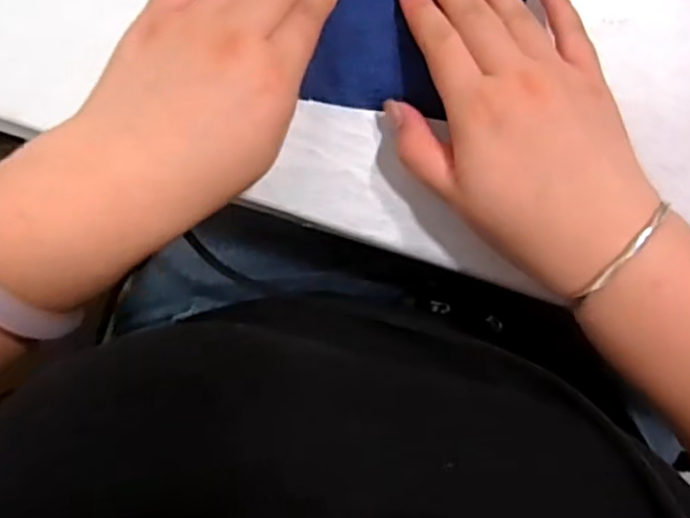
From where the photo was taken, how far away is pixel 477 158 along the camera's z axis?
311mm

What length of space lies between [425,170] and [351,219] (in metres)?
0.057

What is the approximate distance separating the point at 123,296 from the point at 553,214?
1.271 ft

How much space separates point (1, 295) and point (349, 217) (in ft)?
0.542

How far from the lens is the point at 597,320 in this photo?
11.90 inches

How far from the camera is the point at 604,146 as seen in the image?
302 mm

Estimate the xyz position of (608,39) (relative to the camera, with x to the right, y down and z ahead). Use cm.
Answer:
(14.8, -12.3, 35.6)

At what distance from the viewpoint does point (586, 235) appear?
296mm

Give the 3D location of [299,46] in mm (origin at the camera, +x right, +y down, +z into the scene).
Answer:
(-20, -101, 315)

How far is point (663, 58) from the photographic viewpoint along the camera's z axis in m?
0.358

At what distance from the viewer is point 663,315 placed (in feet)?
0.943

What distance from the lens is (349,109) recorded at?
1.185 ft

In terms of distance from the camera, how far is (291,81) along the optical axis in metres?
0.312

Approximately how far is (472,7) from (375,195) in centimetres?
11.2

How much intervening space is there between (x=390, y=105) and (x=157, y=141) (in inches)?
4.76

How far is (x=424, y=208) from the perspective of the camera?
37.7 centimetres

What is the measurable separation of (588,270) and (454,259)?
0.092 m

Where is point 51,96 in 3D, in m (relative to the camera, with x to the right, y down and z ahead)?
(-0.152, -0.088, 0.365)
